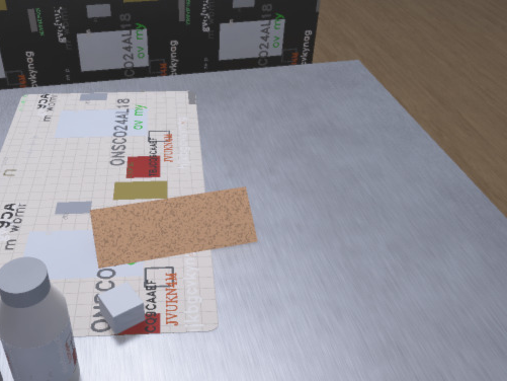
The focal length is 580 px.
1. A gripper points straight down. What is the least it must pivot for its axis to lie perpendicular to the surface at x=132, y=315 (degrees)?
90°.
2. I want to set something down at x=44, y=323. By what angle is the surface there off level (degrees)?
66°.
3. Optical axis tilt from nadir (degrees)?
52°.
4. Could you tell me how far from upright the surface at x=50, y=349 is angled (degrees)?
0°.
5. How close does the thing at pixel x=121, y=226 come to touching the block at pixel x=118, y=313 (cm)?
4.0 cm.
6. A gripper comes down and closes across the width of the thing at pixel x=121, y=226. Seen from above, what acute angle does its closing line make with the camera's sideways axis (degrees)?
69°.
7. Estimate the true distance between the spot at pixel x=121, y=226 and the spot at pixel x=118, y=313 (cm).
9.8 cm.
